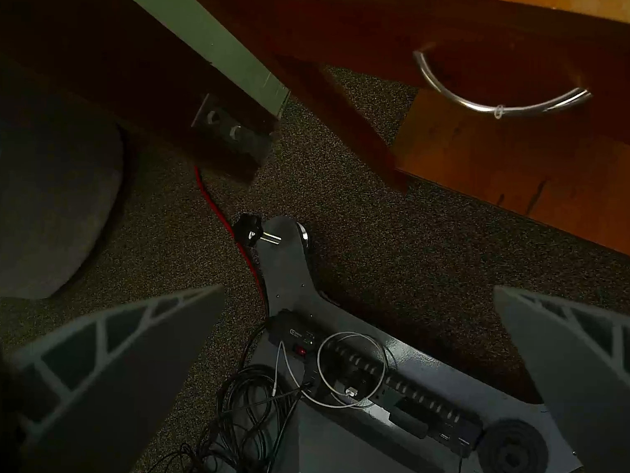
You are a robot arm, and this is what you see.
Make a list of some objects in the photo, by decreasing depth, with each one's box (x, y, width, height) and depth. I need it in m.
metal wall outlet: [192, 94, 80, 70], 0.824 m
black power strip: [268, 311, 215, 147], 0.543 m

